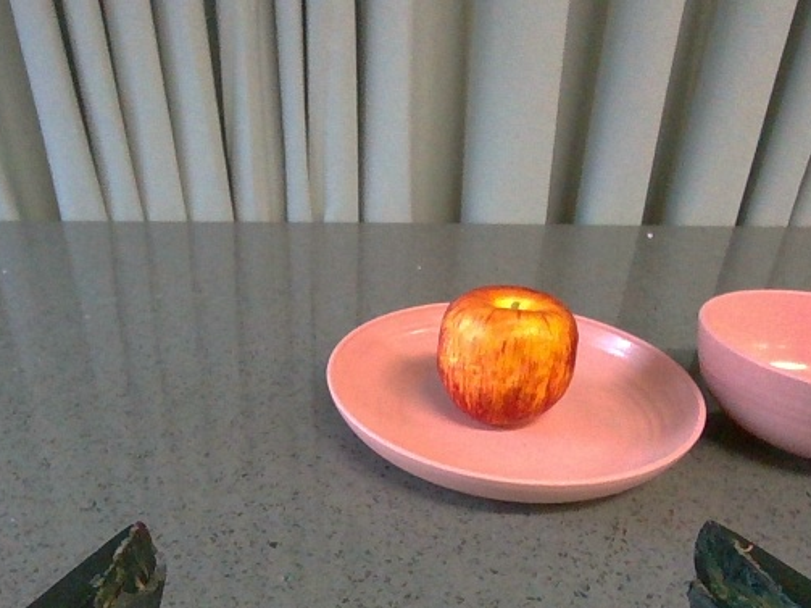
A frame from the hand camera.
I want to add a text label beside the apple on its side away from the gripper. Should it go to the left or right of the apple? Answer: right
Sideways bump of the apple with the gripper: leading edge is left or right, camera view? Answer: right
